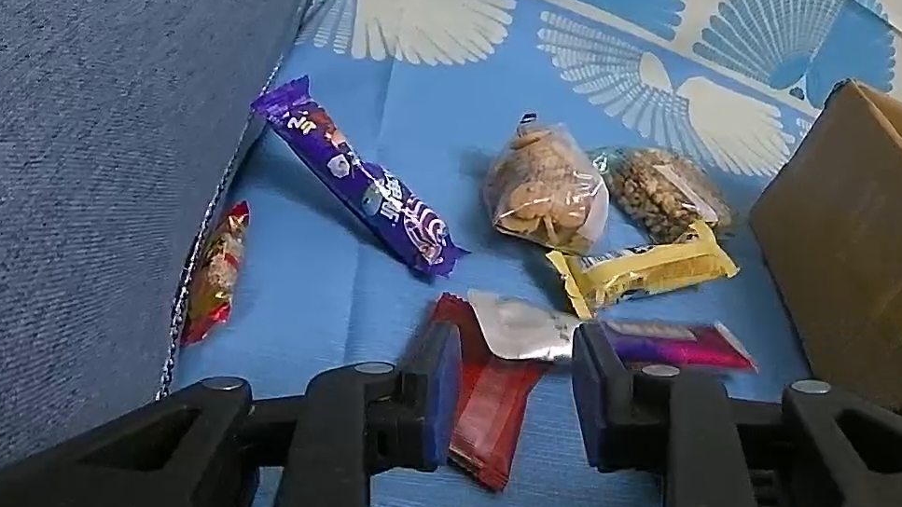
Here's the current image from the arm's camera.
Prompt: On which side should I place a label so it sits over the yellow bar seen at (646, 271), left or right?
[1] right
[2] left
Response: 1

Prompt: Dragging a cursor across the photo from the right edge to the left edge, which would it pass first, the yellow bar seen at (646, 271) or the purple wafer bar seen at (361, 191)?
[1] the purple wafer bar
[2] the yellow bar
Response: 2

Prompt: Which side of the photo, top or bottom, should a crop start from so that the red pack disappears before the yellow bar seen at (646, 271)?
[1] top
[2] bottom
Response: 2

Prompt: Within the frame, could more equal-width items be lined up side by side to the left of the open cardboard box seen at (901, 239) than to its right?
[1] no
[2] yes
Response: 2

Prompt: Say someone nudges the open cardboard box seen at (901, 239) straight toward the middle of the picture. Would it slide right or left?
[1] left
[2] right
Response: 1

Prompt: If the robot shifts sideways to the camera's left, does it go toward or away from the small red candy seen at (217, 271)?
[1] away from
[2] toward
Response: 2

